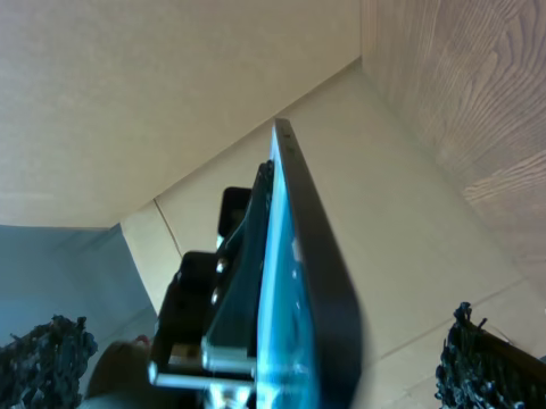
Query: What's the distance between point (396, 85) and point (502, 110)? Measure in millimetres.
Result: about 308 mm
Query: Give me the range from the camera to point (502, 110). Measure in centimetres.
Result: about 45.8 cm
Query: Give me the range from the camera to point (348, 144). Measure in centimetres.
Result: about 89.1 cm
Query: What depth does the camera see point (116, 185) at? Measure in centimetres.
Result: about 74.4 cm
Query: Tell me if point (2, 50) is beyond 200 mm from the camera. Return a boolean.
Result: true
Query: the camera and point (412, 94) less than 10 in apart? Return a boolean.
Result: false
